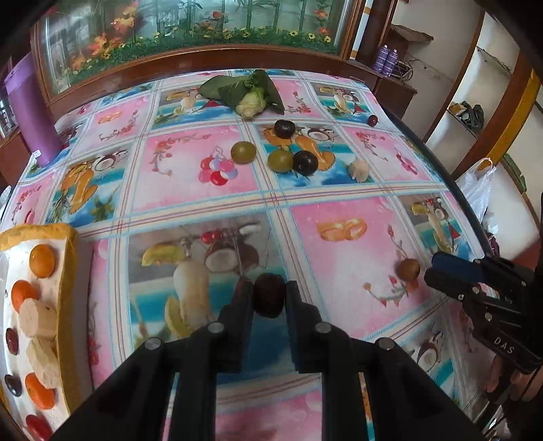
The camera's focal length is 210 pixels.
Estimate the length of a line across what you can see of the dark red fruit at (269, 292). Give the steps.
True size ≈ 2.7 cm
Endpoints: (269, 273), (269, 318)
Apparent size = 318 − 273 = 45 px
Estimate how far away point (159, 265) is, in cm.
14.3
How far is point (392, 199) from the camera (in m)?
0.21
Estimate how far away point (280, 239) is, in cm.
16.8
